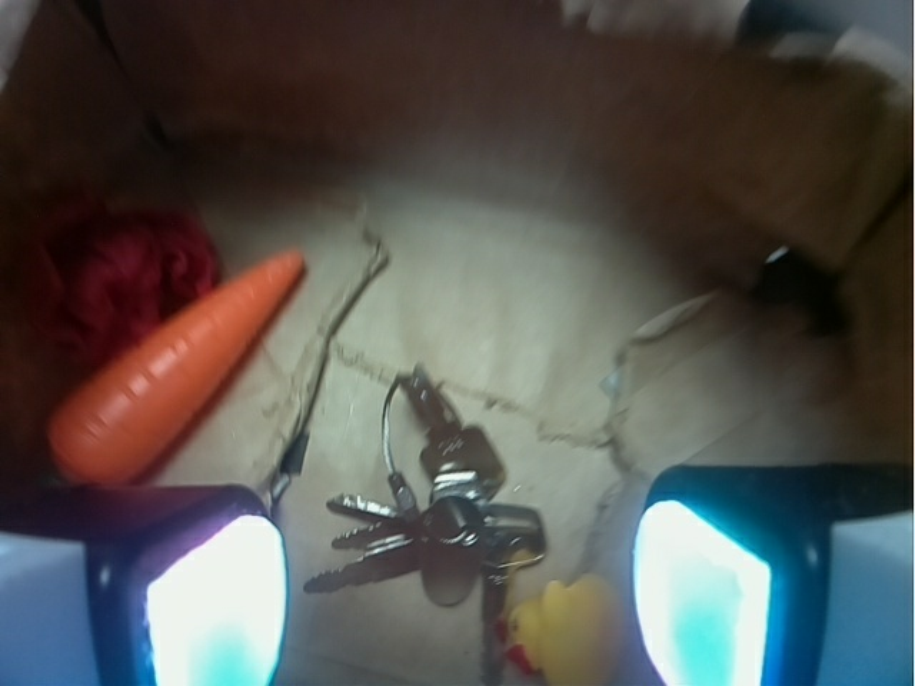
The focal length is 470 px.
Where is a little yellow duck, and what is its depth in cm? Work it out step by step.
Pixel: (566, 635)
Endpoints: (508, 630), (611, 630)
Size in the image = 611 - 508 = 103 px
True size ≈ 2.9 cm
Depth = focal length × true size / size in the image = 470 × 2.9 / 103 = 13.2 cm
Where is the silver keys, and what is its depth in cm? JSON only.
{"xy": [436, 523], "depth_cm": 14.4}
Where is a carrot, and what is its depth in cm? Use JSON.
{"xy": [172, 380], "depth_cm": 13.6}
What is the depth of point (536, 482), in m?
0.154
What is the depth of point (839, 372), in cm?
14.2
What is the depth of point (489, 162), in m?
0.174
